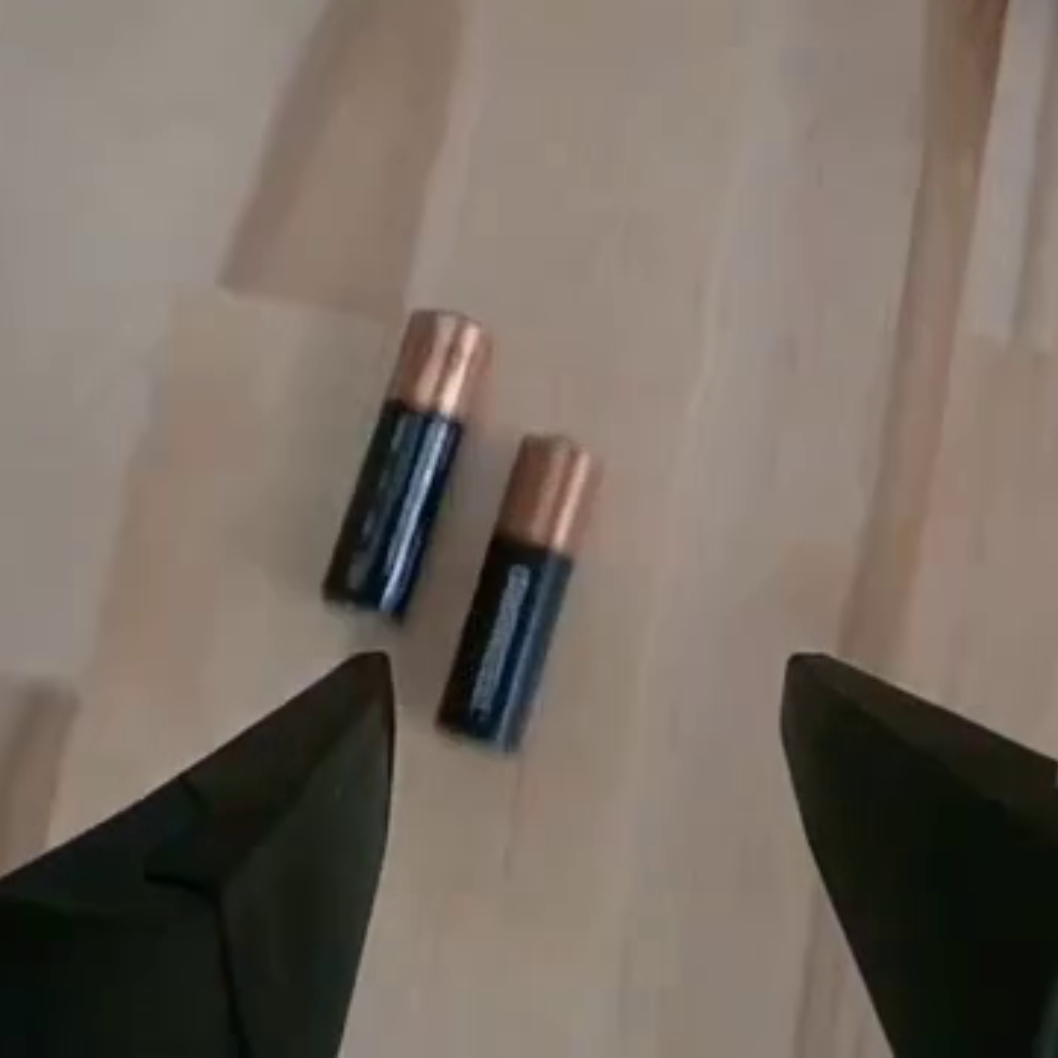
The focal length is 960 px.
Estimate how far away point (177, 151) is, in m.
0.162
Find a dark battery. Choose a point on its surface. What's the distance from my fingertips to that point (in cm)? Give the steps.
Where the fingertips would meet: pixel (606, 692), depth ≈ 10.9 cm
Dark battery: pixel (415, 442), depth ≈ 15.2 cm
Forward = object depth − fingertip depth = 15.2 − 10.9 = 4.3 cm
Right of the fingertips ≈ -2.6 cm
Down from the fingertips ≈ -3.2 cm
Straight-line distance = √(forward² + right² + down²) = √(4.3² + (-2.6)² + (-3.2)²) = 6.0 cm
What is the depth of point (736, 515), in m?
0.161
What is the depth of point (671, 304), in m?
0.164
